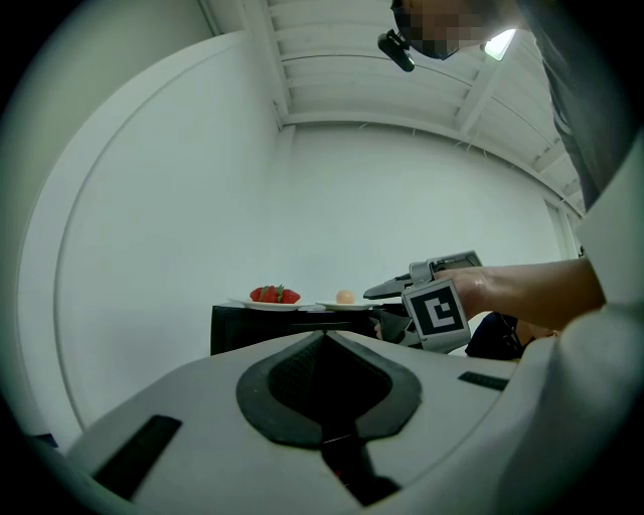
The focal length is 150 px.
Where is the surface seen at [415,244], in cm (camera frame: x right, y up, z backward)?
(66.3, 8.3, -100.6)

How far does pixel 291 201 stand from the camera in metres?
1.091

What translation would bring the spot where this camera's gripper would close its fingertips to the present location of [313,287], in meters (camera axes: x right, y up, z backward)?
(-0.075, -0.149, -0.869)

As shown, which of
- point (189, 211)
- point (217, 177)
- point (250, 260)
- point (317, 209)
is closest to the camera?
point (189, 211)

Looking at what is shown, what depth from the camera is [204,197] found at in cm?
53.0

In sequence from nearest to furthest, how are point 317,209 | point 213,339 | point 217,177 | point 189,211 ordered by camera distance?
point 213,339, point 189,211, point 217,177, point 317,209

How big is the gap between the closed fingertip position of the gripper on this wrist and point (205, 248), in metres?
0.692

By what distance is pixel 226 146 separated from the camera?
0.600 metres

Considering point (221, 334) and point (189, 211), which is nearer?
point (221, 334)

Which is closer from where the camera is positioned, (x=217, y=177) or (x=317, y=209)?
(x=217, y=177)

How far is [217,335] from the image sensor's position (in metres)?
0.180

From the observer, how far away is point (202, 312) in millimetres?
532

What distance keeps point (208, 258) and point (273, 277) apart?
1.513 ft

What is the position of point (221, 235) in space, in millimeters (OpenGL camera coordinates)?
(-497, 100, -660)

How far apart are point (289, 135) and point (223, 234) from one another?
44.89 inches

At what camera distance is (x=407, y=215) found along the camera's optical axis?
1.046m

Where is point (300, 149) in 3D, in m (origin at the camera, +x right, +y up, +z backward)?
(-0.208, 0.958, -1.188)

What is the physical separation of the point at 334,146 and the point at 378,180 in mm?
515

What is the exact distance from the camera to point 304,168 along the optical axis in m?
1.145

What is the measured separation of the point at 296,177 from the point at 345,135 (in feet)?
2.199

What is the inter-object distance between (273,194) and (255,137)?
0.431 meters

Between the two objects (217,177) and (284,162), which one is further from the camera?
(284,162)

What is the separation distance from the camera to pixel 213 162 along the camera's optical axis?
1.775 ft

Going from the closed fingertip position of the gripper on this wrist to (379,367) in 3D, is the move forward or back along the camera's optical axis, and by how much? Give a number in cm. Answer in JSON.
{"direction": "back", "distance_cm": 4.9}

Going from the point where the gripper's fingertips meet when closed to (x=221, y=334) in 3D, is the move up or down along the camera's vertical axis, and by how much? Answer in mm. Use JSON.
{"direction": "down", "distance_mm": 61}

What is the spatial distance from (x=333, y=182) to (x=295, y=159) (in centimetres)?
41.6

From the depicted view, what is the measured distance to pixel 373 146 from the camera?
3.843 ft
